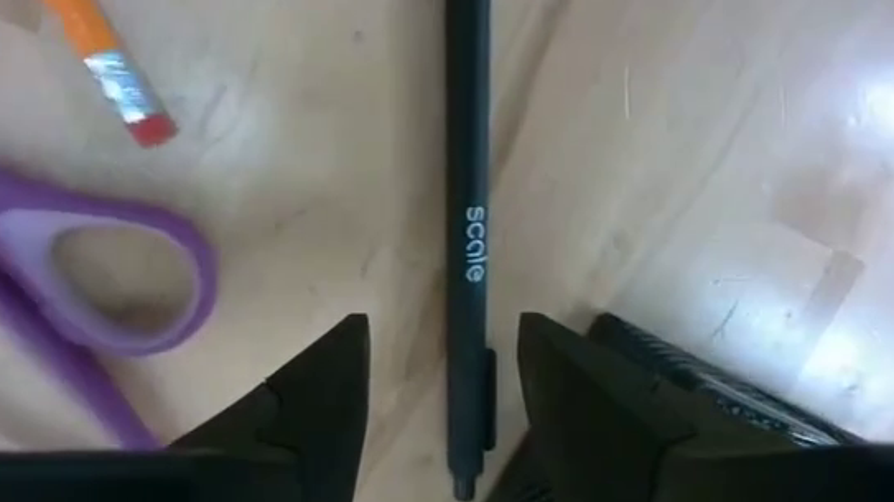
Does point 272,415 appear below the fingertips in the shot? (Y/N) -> Y
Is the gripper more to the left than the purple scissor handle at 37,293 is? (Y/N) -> N
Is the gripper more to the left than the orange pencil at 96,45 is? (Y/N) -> N
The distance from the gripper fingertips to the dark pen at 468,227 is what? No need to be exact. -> 0.03 metres
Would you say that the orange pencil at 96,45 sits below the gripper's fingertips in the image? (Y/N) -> N
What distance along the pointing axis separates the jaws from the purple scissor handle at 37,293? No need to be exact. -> 0.01 metres
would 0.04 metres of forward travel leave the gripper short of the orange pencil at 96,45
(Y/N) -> N
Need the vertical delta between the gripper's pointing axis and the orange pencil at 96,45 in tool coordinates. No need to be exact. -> up by 0.06 metres
